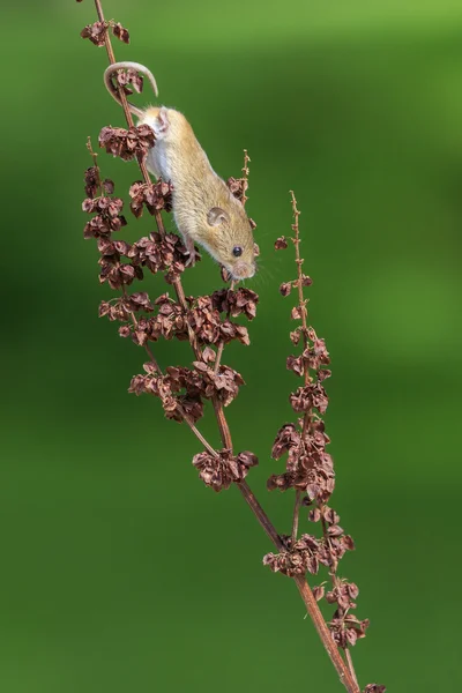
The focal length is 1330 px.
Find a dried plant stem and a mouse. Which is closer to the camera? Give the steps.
Dried plant stem: pixel (304, 340), depth ≈ 35.2 cm
Mouse: pixel (194, 184), depth ≈ 42.8 cm
Compare the depths: 35.2 < 42.8
Answer: dried plant stem
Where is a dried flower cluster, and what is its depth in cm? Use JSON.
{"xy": [223, 468], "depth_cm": 35.3}
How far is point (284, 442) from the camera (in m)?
0.35
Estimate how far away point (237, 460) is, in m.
0.35
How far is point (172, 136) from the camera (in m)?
0.44
